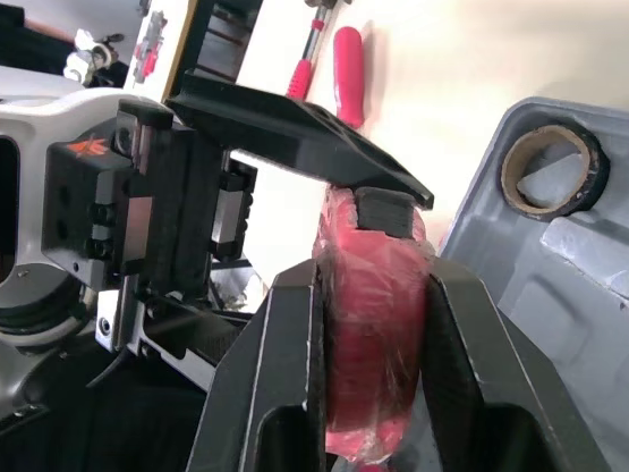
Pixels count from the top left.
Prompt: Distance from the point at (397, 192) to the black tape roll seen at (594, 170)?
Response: 11.4 centimeters.

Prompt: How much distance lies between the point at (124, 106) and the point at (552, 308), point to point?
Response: 17.1 centimeters.

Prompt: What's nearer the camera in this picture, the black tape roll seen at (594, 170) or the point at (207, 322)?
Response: The point at (207, 322).

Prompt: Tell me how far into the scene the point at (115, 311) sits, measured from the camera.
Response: 13.4 centimeters.

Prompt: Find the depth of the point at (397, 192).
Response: 10.1 centimeters.

